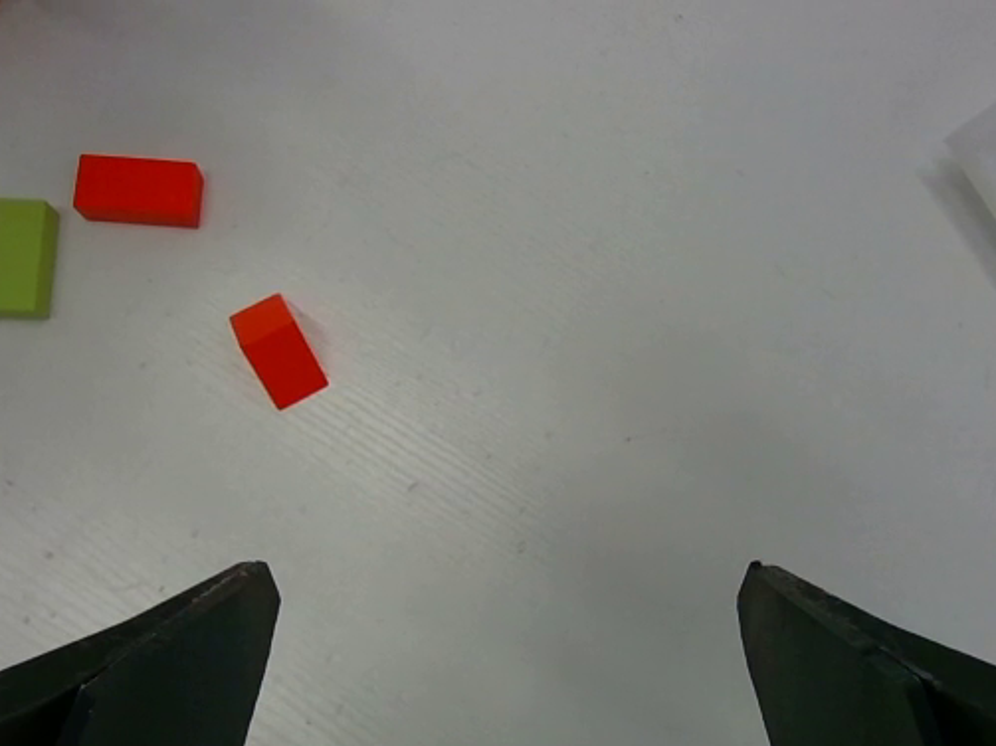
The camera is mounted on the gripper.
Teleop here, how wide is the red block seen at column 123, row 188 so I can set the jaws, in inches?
It measures about 1.1 inches.
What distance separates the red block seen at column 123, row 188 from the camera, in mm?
332 millimeters.
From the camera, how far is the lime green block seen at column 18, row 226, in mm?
327 millimeters from the camera.
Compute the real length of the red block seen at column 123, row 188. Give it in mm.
Looks like 53 millimeters.
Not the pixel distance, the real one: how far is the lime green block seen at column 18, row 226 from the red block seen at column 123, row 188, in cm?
Best guess: 4.6 centimeters.
